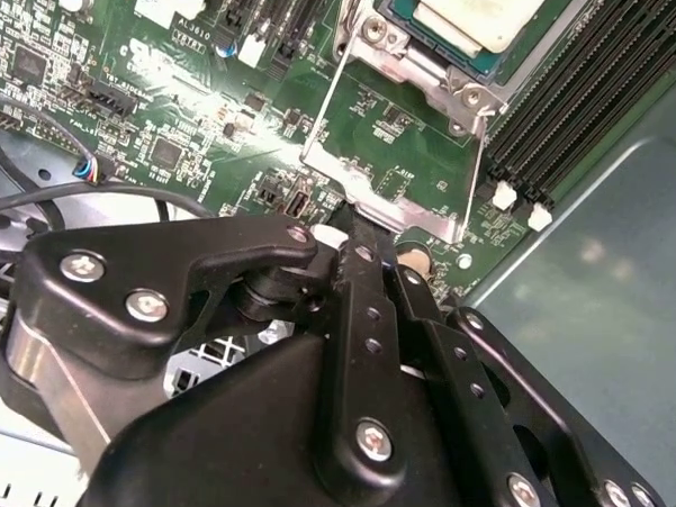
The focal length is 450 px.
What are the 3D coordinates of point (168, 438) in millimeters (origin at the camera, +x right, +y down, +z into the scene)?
(-21, 23, 55)

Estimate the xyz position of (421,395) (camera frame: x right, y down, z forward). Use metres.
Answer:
(0.016, 0.028, 0.088)

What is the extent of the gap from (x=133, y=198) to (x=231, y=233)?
13.9 centimetres

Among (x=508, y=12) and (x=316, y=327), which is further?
(x=508, y=12)

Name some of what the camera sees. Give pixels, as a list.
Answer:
- cpu cover (405, 208)

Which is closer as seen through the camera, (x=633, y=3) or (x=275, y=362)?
(x=275, y=362)

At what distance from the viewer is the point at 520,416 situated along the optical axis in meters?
0.101

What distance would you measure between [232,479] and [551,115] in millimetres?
180

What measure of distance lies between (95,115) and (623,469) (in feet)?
0.677

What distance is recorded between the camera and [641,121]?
0.184 meters

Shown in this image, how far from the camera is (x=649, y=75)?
173 mm

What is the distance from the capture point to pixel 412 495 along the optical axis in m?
0.065

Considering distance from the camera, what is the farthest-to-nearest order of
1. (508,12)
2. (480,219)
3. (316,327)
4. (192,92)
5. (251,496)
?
1. (480,219)
2. (192,92)
3. (508,12)
4. (316,327)
5. (251,496)

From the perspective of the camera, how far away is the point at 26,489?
0.185 m

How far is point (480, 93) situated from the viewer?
17.3 centimetres

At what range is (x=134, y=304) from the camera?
0.223 feet

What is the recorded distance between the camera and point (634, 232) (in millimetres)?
167

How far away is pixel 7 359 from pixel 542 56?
18.8cm
